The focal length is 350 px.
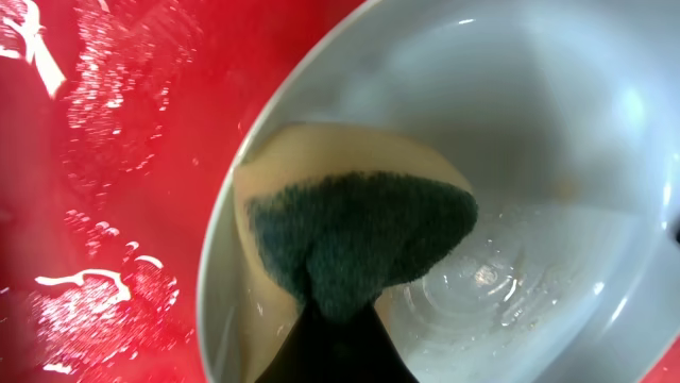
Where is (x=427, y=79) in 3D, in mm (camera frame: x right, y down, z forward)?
(24, -31, 94)

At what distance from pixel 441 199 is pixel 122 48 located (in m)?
0.088

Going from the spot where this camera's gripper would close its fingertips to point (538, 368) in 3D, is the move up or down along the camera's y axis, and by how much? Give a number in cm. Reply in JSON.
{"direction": "down", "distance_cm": 3.9}

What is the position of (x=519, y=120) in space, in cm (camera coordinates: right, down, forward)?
(5.4, -2.2, 10.4)

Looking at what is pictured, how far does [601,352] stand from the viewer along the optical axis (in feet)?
0.459

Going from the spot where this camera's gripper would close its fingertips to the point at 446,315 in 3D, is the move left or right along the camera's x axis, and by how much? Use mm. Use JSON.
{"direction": "right", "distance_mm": 38}

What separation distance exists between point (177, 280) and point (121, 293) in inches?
0.59

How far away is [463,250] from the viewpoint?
0.375ft

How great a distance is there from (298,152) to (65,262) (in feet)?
0.220

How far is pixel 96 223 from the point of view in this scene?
3.46 inches

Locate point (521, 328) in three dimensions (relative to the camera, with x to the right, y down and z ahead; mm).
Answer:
(71, 53, 134)

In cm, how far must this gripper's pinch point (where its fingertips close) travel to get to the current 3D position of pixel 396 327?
3.3

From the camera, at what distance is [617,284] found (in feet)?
0.451

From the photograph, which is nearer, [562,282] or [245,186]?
[245,186]

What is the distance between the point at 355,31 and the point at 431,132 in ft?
0.115

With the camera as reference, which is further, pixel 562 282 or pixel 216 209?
pixel 562 282

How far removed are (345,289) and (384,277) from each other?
0.012 metres

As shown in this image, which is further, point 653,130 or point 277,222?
point 653,130

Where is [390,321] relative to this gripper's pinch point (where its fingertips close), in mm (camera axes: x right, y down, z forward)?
(18, 10, 21)

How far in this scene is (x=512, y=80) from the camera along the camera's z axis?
0.099 metres

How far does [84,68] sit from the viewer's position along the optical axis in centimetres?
7.7

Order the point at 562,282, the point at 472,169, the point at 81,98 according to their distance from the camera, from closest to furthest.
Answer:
the point at 81,98 → the point at 472,169 → the point at 562,282

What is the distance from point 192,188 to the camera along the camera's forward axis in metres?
0.091

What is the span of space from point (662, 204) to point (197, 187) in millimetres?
166

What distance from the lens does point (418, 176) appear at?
9.6 centimetres

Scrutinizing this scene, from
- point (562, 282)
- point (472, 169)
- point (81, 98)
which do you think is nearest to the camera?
point (81, 98)

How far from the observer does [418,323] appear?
0.120 meters
